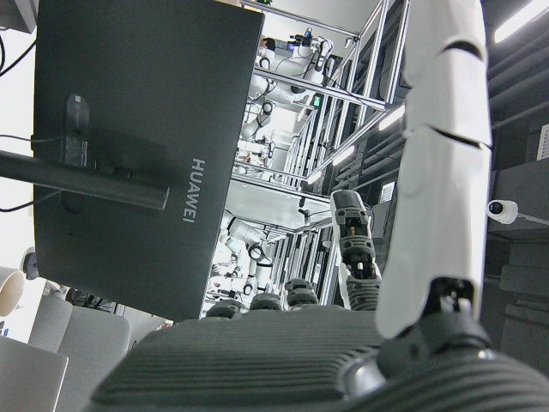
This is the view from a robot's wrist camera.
Of the surface at 198,39 and the surface at 324,92, which one is farther from the camera? -> surface at 324,92
camera to the surface at 33,127 distance pls
Answer in inches. -> 24.4
is the surface at 346,279 further away than 10 inches from cam
(yes/no) -> No
In this image, is the surface at 53,270 over 20 inches away from the camera? (yes/no) -> Yes
Depth reading at the surface at 13,255 in inches? -> 33.3
Compute the depth of the surface at 425,62 in camera coordinates. Answer in inches. -> 4.1
Could you work out the distance between the surface at 198,39 and the surface at 346,279 in inches? -> 17.8
